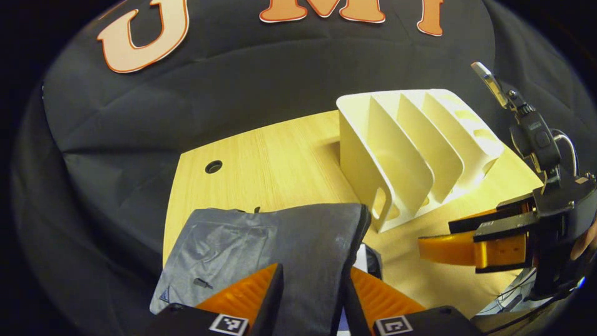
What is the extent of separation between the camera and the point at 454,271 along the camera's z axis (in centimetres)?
24.1

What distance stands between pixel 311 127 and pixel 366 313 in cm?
60.5

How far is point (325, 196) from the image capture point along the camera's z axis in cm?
42.5

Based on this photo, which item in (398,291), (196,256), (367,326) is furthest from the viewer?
(196,256)

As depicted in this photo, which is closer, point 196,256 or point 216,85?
point 196,256

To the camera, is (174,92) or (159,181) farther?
(159,181)

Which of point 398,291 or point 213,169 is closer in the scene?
point 398,291

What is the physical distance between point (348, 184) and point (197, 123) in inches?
19.59

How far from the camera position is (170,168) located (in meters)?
0.639

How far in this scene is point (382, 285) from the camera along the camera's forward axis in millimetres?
94

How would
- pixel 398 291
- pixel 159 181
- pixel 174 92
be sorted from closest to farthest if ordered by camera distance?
pixel 398 291, pixel 174 92, pixel 159 181

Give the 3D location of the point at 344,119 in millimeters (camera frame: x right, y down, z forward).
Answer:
(85, -104, 360)

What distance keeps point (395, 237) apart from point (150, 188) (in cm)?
83.1

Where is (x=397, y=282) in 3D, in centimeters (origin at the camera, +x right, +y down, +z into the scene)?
(16.8, 21.8, 25.8)

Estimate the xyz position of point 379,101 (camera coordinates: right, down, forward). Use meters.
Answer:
(0.177, -0.173, 0.400)

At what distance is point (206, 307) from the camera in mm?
70

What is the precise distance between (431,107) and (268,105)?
18.52 inches

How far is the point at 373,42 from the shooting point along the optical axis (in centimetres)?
47.5

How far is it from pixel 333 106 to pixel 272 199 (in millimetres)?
446

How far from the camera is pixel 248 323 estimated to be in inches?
2.31

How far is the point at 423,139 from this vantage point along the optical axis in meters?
0.374

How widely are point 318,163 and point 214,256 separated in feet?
1.127

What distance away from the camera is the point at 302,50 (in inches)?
18.93
